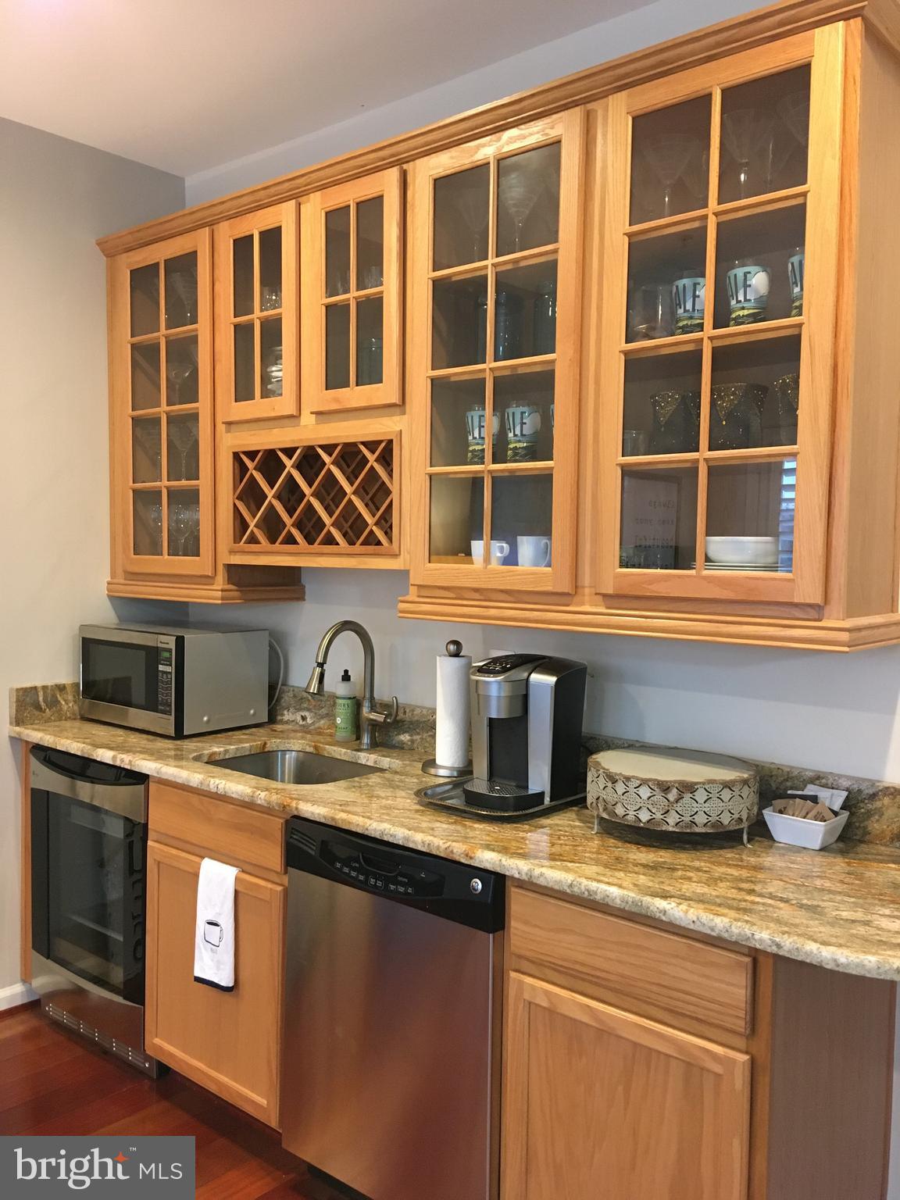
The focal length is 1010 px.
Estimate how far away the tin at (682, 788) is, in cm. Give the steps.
Endpoints: (586, 780), (759, 800)
Physical size ≈ 36.2 cm
Size in the image = √((759 − 586)² + (800 − 780)²) = 174 px
Depth = focal length × physical size ÷ size in the image = 1010 × 36.2 ÷ 174 = 210.1 cm
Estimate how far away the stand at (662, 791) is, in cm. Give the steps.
Endpoints: (586, 782), (758, 798)
Physical size ≈ 36.0 cm
Size in the image = √((758 − 586)² + (798 − 782)²) = 173 px
Depth = focal length × physical size ÷ size in the image = 1010 × 36.0 ÷ 173 = 210.2 cm
